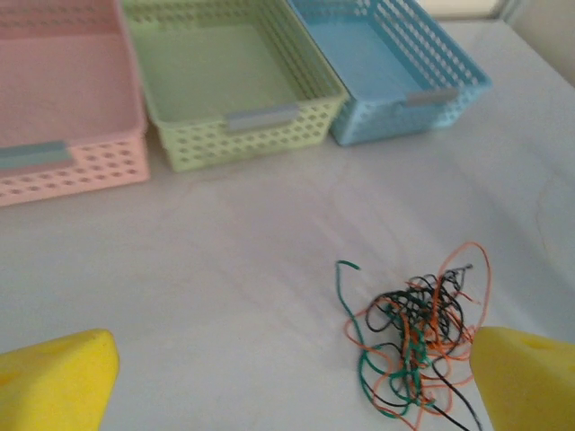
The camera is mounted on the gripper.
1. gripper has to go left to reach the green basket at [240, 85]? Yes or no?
yes
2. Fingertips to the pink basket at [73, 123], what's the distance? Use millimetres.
The fingertips are 421 mm from the pink basket at [73, 123].
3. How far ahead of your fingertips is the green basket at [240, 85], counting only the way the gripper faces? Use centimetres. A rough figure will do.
That'd be 44 cm.
